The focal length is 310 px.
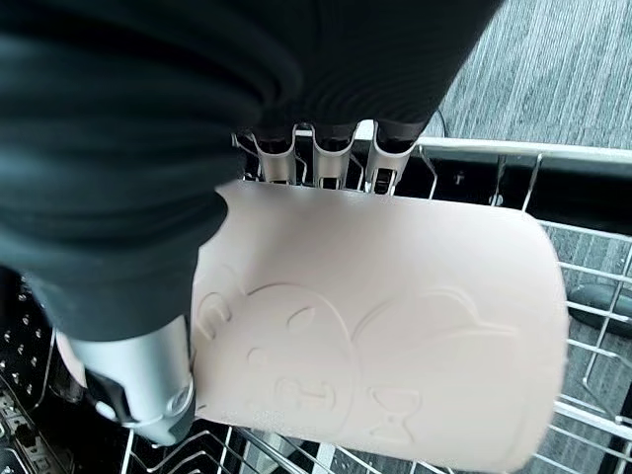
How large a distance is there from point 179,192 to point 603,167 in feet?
0.618

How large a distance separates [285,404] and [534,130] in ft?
2.191

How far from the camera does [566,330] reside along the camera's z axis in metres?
0.091

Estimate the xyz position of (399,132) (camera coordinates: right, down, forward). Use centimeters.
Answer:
(3.2, -3.9, 10.1)

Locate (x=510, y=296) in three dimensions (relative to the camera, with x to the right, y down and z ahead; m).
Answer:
(0.064, 0.013, 0.095)

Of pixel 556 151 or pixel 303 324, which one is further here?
pixel 556 151

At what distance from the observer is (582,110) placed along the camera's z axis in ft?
1.688

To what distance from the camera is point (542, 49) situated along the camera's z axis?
54.6 cm

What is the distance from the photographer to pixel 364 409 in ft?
0.319

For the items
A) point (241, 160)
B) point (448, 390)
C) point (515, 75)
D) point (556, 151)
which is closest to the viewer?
point (241, 160)

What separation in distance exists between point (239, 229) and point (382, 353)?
0.063 m

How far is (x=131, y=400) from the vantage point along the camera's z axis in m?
0.073

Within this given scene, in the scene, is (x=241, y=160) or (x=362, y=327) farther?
(x=362, y=327)

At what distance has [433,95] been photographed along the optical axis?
7.5cm

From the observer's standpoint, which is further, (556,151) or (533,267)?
(556,151)

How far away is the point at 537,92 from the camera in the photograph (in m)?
0.548

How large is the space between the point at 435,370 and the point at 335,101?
8.1 centimetres

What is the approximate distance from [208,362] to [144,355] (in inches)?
1.53

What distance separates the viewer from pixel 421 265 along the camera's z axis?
10.0 cm

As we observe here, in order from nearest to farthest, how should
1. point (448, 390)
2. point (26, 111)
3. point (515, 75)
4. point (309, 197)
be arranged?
point (26, 111), point (448, 390), point (309, 197), point (515, 75)

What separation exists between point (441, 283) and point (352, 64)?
0.224ft

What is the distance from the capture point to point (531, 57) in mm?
554

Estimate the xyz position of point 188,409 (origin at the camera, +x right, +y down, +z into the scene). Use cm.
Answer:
(-3.3, 4.6, 9.1)
